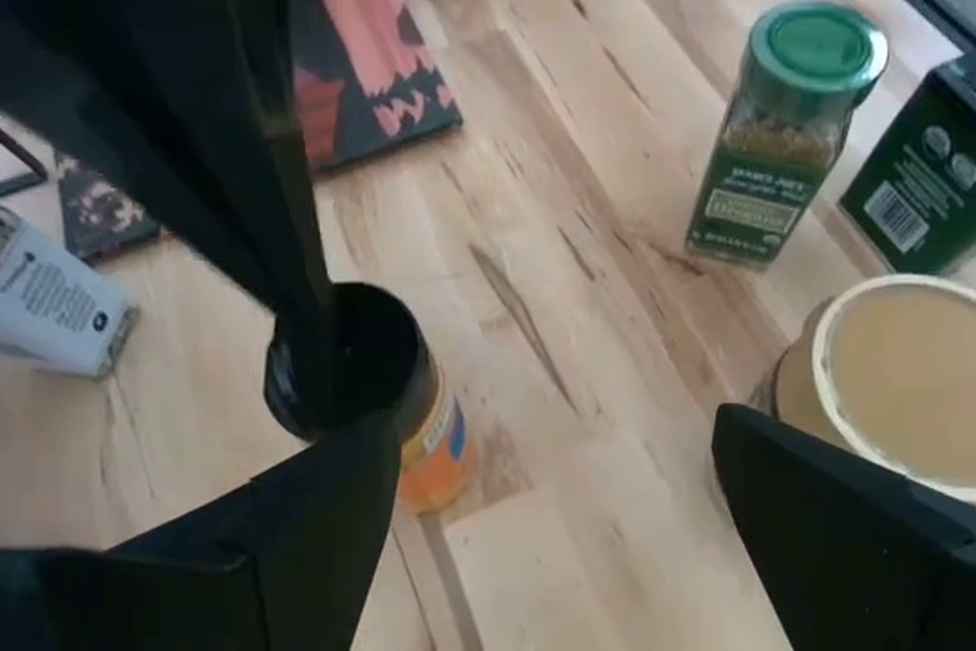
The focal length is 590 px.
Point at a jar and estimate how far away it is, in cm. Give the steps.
Position in the image: (816, 56)
Edges: (728, 115), (839, 151)
Span in the image = sqrt((839 - 728)**2 + (151 - 115)**2) = 117 px
Actual span ~ 4.1 cm
Distance = focal length * actual span / span in the image = 590 * 4.1 / 117 = 20.7 cm
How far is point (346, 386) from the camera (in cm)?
14.3
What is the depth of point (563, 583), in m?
0.225
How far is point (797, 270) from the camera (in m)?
0.277
